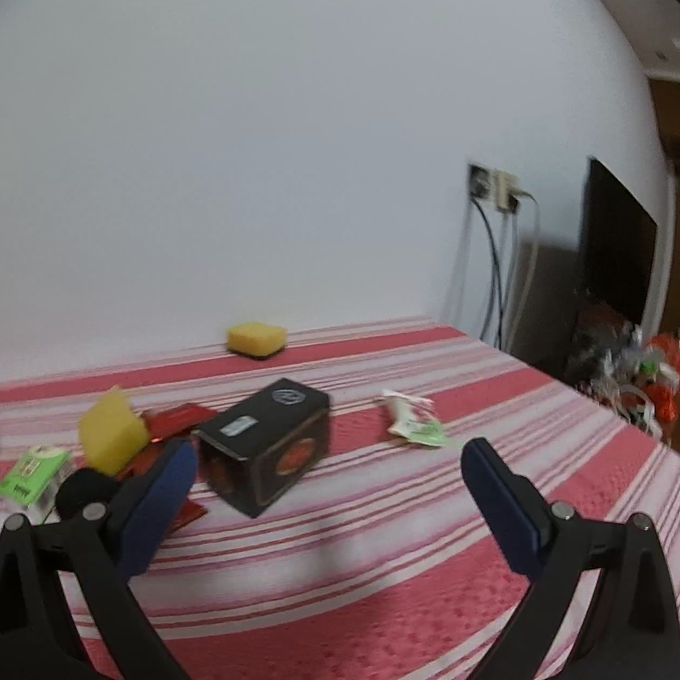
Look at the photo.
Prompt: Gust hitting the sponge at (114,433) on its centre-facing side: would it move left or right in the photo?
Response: Left.

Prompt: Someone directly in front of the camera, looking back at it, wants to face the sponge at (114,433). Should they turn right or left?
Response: Right.

